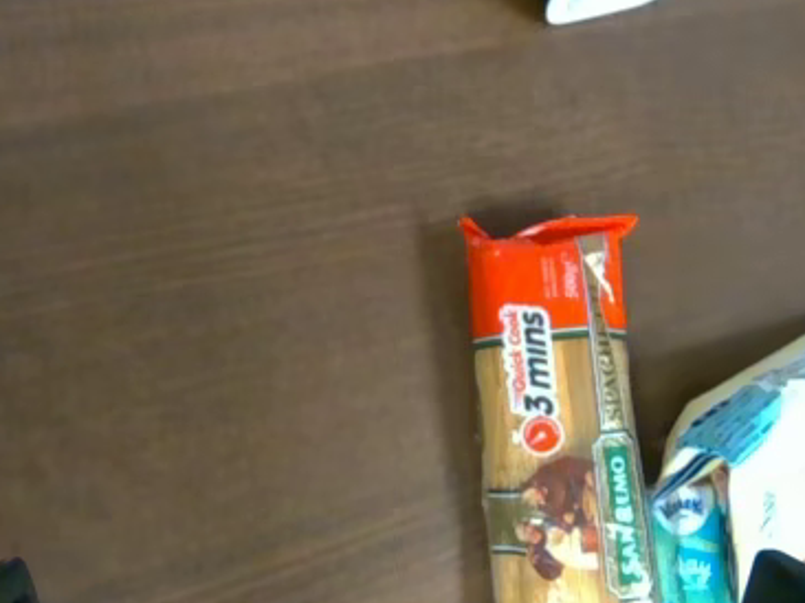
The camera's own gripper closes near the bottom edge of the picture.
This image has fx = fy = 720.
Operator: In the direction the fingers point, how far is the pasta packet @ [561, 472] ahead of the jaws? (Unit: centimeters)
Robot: 22 centimeters.
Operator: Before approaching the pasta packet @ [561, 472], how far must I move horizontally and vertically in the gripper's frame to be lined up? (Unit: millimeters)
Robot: Right 82 millimeters and down 141 millimeters.
